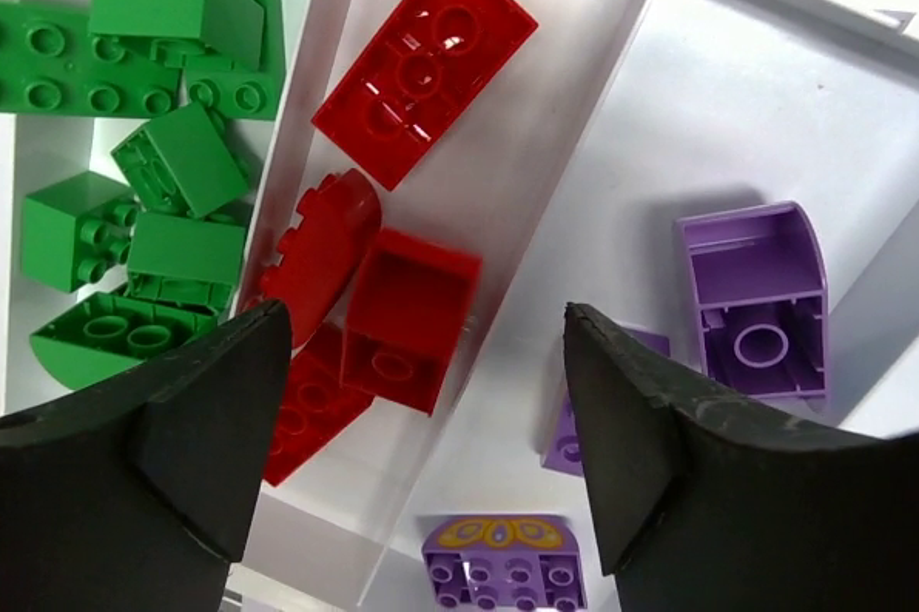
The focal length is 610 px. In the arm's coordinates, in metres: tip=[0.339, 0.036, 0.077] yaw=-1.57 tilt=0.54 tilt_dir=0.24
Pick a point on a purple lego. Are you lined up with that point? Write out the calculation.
Purple lego: pixel (514, 561)
Spot straight below the gripper: (447, 259)
Offset right in the picture ≈ 0.026 m
Offset up in the picture ≈ -0.132 m
Picture right, in the arm's axes = (cos(yaw), sin(yaw)) = (cos(-1.57), sin(-1.57)) = (0.001, -1.000)
Picture up, in the arm's axes = (-sin(yaw), cos(yaw)) = (1.000, 0.001)
Move = offset right · picture right + offset up · picture up = 0.026 · (0.001, -1.000) + (-0.132) · (1.000, 0.001) = (-0.132, -0.026) m
Goal = tip + move = (0.339, 0.036) + (-0.132, -0.026) = (0.207, 0.010) m
Distance to move = √((-0.132)² + (-0.026)²) = 0.135 m
Lined up (within 0.02 m)? 0.135 ≥ 0.02, so no
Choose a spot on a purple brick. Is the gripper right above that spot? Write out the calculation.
Purple brick: pixel (562, 457)
Spot straight below the gripper: (447, 259)
Offset right in the picture ≈ 0.040 m
Offset up in the picture ≈ -0.075 m
Picture right, in the arm's axes = (cos(yaw), sin(yaw)) = (cos(-1.57), sin(-1.57)) = (0.001, -1.000)
Picture up, in the arm's axes = (-sin(yaw), cos(yaw)) = (1.000, 0.001)
Move = offset right · picture right + offset up · picture up = 0.040 · (0.001, -1.000) + (-0.075) · (1.000, 0.001) = (-0.075, -0.040) m
Goal = tip + move = (0.339, 0.036) + (-0.075, -0.040) = (0.264, -0.004) m
Distance to move = √((-0.075)² + (-0.040)²) = 0.085 m
Lined up (within 0.02 m)? 0.085 ≥ 0.02, so no
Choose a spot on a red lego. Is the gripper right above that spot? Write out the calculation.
Red lego: pixel (455, 26)
Spot straight below the gripper: (447, 259)
Offset right in the picture ≈ 0.002 m
Offset up in the picture ≈ 0.067 m
Picture right, in the arm's axes = (cos(yaw), sin(yaw)) = (cos(-1.57), sin(-1.57)) = (0.001, -1.000)
Picture up, in the arm's axes = (-sin(yaw), cos(yaw)) = (1.000, 0.001)
Move = offset right · picture right + offset up · picture up = 0.002 · (0.001, -1.000) + 0.067 · (1.000, 0.001) = (0.067, -0.002) m
Goal = tip + move = (0.339, 0.036) + (0.067, -0.002) = (0.406, 0.034) m
Distance to move = √(0.067² + (-0.002)²) = 0.067 m
Lined up (within 0.02 m)? 0.067 ≥ 0.02, so no
